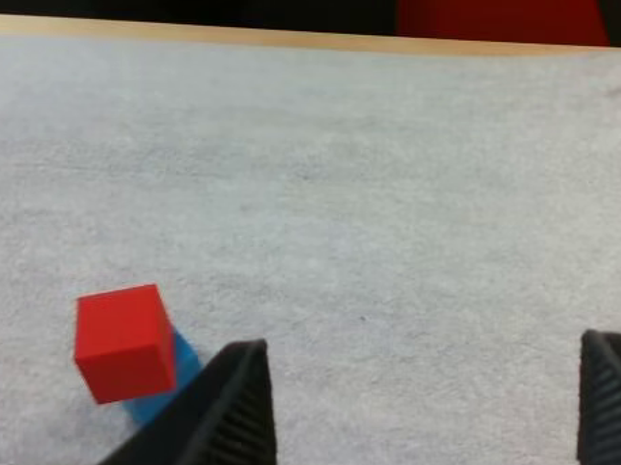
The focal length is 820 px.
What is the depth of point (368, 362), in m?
0.452
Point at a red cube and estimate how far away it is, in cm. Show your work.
Position in the image: (124, 342)
Endpoints: (114, 291), (132, 398)
Apparent span = √((132 - 114)² + (398 - 291)²) = 109 px
Real span ≈ 5.1 cm
Distance from the camera = focal length × real span / apparent span = 820 × 5.1 / 109 = 38.4 cm
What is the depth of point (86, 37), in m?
0.745
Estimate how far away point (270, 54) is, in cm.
71.4
